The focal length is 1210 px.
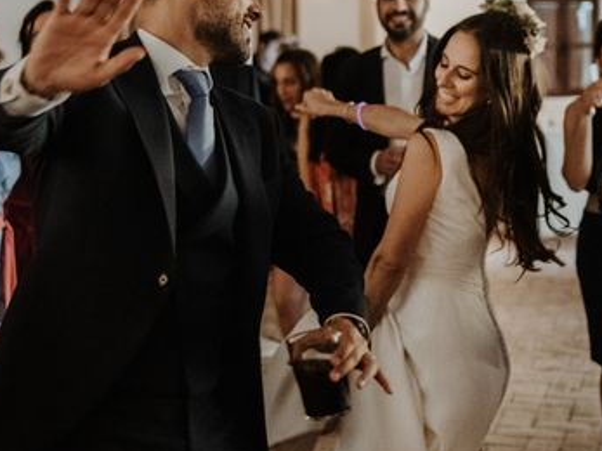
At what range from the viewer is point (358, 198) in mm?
4442

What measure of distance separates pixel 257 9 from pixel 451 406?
141 cm

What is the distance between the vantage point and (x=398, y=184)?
3.16 metres

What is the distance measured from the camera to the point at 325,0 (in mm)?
14175

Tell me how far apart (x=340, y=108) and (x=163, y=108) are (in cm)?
192

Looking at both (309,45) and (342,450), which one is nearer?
(342,450)

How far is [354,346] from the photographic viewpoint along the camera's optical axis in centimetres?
202

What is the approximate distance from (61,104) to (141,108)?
0.43 ft

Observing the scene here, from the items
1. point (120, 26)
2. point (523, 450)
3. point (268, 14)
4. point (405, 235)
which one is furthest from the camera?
point (268, 14)

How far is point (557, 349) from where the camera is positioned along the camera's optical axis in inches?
264

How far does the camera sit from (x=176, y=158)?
195 cm

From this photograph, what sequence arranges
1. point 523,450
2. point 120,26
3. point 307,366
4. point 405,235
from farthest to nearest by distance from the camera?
1. point 523,450
2. point 405,235
3. point 307,366
4. point 120,26

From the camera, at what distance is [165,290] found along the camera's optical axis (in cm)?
184

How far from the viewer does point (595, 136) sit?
430 centimetres

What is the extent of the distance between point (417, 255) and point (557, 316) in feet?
15.2

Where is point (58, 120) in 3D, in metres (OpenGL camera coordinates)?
(-0.37, 0.16, -1.81)

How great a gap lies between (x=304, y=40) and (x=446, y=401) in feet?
37.1

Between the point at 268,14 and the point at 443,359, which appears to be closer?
the point at 443,359

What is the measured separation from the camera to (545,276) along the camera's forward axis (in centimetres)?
908

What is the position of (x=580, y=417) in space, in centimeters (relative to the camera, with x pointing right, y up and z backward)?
(121, -83, -534)

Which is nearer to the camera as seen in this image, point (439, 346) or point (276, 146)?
point (276, 146)

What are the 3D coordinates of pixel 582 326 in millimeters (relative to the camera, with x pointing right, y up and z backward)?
(1674, -603, -7297)

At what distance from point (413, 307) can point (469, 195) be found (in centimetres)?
32
